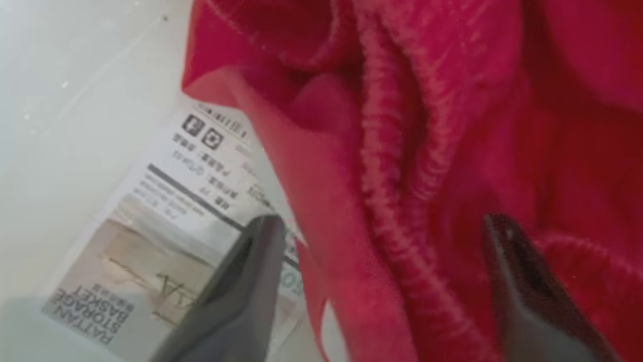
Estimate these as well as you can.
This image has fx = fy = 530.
### Say how far the printed sticker seen at (165, 243) is from pixel (218, 119). Measure in mm.
Roughly 39 mm.

### At what distance from the camera does the printed sticker seen at (165, 243) appear (mm)?
Roughly 160 mm.

### How far away from the viewer does pixel (218, 119) sit (mm)?
Roughly 158 mm.

### please estimate depth for pixel (46, 278)
Measure in mm.
Roughly 161 mm.

### Pixel (13, 172) — depth (mm)?
Roughly 159 mm.

### Based on this photo, what's the distance between pixel (13, 172) and pixel (27, 62) (mm)?
Roughly 31 mm.

### What's the range from the camera to pixel (50, 82) (mm)?
Roughly 157 mm.

### What is the depth value of pixel (120, 284) (mm)?
Roughly 161 mm.

